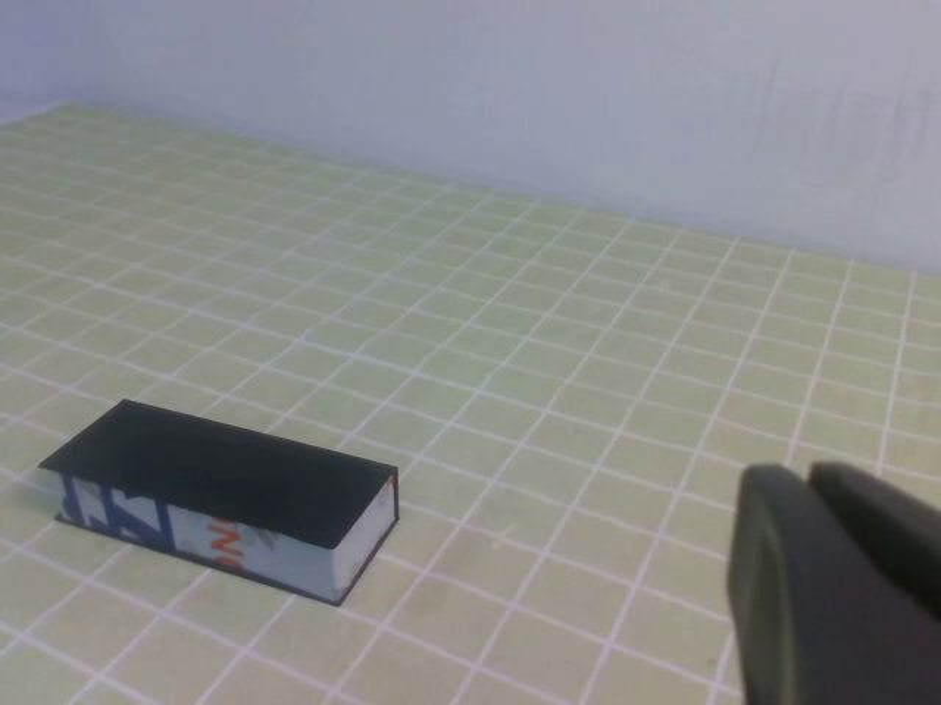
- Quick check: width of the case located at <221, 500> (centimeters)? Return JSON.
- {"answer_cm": 7.3}
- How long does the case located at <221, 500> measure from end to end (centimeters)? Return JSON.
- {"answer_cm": 17.4}
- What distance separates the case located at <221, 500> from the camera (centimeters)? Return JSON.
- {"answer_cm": 43.8}
